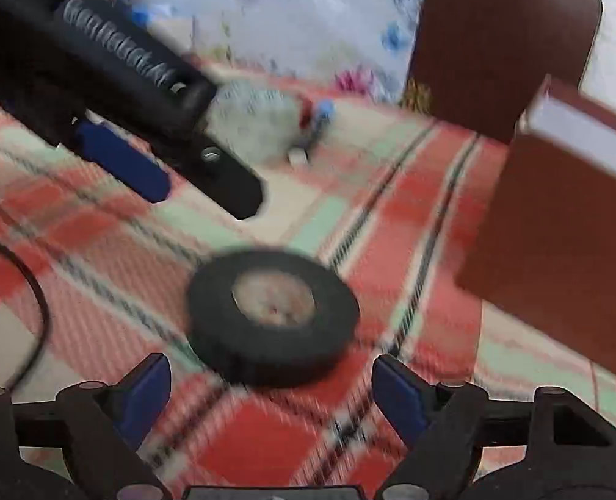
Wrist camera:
what's the real distance the surface at 253,474 to the surface at 107,282
Measure in millimeters. Number only.
Answer:
131
what's the real distance the surface at 213,478 to the surface at 153,396
Measure in millimeters. Number only.
Answer:
69
what's the real distance the surface at 386,69 to the surface at 217,288
Measure in millimeters. Number only.
Answer:
419
Tell me the distance from the camera to the surface at 386,69. Measure in millimeters. Number only.
Answer:
520
How far off is the surface at 253,474 from whoever took this picture in millimeters? Number only.
Answer:
158
How far does the surface at 107,282 lie from the point of view of this shot in millimeters? Number only.
Answer:
227
Tell me the distance from the viewpoint to the surface at 217,288. Measure in millimeters. Number only.
Answer:
207
